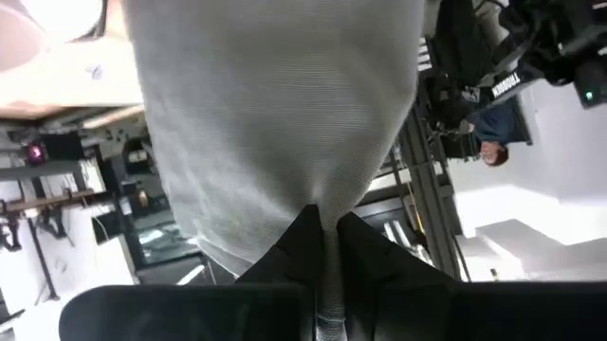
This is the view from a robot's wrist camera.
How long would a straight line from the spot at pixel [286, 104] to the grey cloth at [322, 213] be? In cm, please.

~4.6 centimetres

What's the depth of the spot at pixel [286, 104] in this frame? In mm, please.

~120 millimetres

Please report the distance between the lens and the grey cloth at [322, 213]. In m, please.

~0.098 metres

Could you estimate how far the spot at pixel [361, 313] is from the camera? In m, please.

~0.071 metres

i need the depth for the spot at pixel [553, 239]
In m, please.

~3.880 metres

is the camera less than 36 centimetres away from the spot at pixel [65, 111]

no

